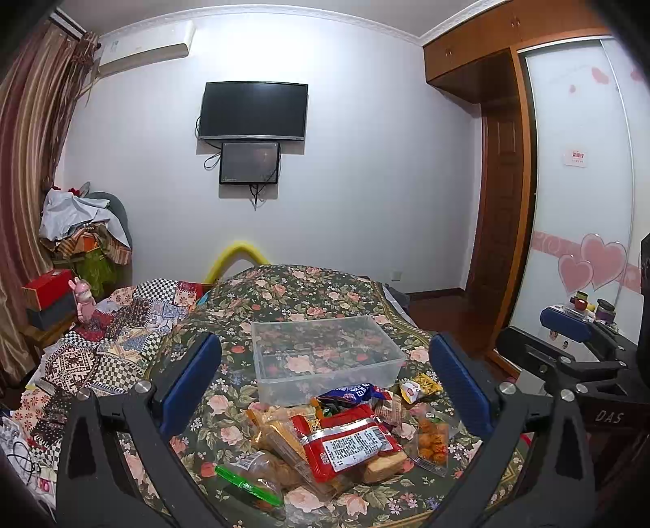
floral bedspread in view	yes
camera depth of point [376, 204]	187.9 cm
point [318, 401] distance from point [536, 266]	135.2 cm
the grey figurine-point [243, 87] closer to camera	not in frame
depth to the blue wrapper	31.6 cm
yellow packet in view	yes
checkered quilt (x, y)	[122, 325]
